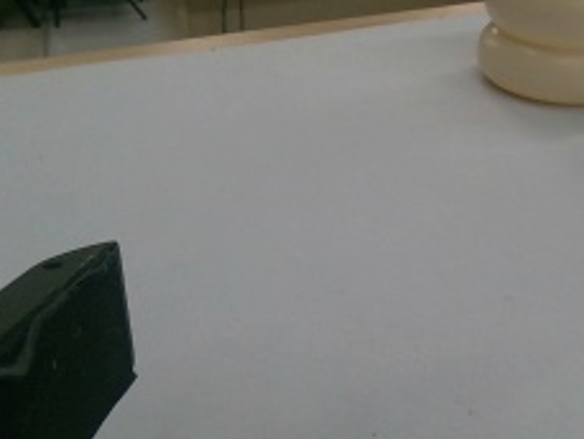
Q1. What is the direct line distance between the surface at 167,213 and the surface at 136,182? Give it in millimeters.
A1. About 33mm.

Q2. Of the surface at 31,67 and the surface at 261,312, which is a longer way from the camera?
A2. The surface at 31,67 is further away.

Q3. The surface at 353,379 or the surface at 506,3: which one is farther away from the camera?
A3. Probably the surface at 506,3.

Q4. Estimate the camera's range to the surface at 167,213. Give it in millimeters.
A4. Around 241mm.

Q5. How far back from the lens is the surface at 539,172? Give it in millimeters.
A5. 257mm, roughly.

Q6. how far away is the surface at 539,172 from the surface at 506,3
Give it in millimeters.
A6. I'd say 114mm.

